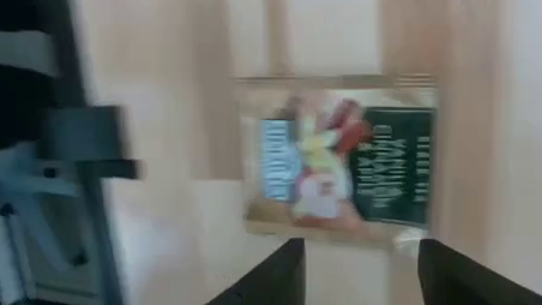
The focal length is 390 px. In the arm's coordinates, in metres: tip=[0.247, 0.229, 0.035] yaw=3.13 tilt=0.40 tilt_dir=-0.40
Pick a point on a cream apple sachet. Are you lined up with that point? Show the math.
Cream apple sachet: pixel (338, 130)
Where the gripper would land: (391, 215)
Offset right in the image ≈ -0.020 m
Offset up in the image ≈ 0.030 m
Image right, in the arm's axes = (cos(yaw), sin(yaw)) = (cos(3.13), sin(3.13)) = (-1.000, 0.012)
Image up, in the arm's axes = (-sin(yaw), cos(yaw)) = (-0.012, -1.000)
Move = offset right * image right + offset up * image up = -0.020 * (-1.000, 0.012) + 0.030 * (-0.012, -1.000) = (0.020, -0.030) m
Target = tip + move = (0.247, 0.229) + (0.020, -0.030) = (0.267, 0.199) m
Length of the move = sqrt(0.020^2 + (-0.030)^2) = 0.036 m
Lined up (within 0.02 m)? 0.036 >= 0.02, so no
